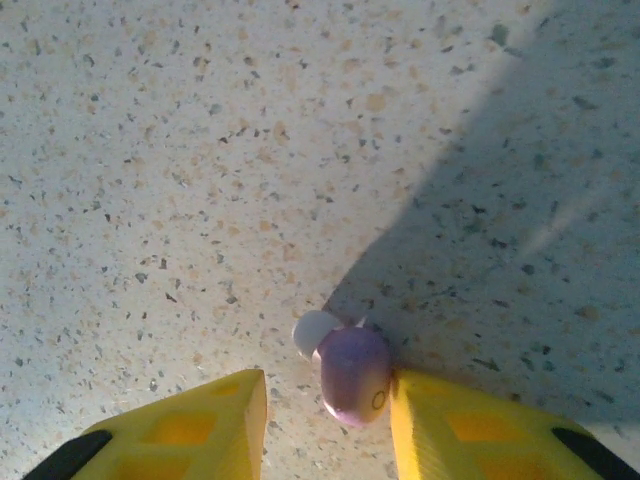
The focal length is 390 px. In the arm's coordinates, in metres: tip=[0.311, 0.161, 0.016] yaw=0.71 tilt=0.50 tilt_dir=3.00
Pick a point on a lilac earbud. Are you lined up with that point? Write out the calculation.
Lilac earbud: at (354, 355)
Where the gripper would land: (327, 389)
Error right in the picture ≈ 0.008 m
Error up in the picture ≈ 0.013 m
Picture right, in the arm's axes = (cos(yaw), sin(yaw)) = (cos(0.71), sin(0.71)) = (0.758, 0.652)
Picture up, in the arm's axes = (-sin(yaw), cos(yaw)) = (-0.652, 0.758)
Move = error right × picture right + error up × picture up = 0.008 × (0.758, 0.652) + 0.013 × (-0.652, 0.758) = (-0.002, 0.015) m
Goal = tip + move = (0.311, 0.161) + (-0.002, 0.015) = (0.309, 0.176) m
Length of the move = √((-0.002)² + 0.015²) = 0.015 m
Lined up (within 0.02 m)? 0.015 < 0.02, so yes
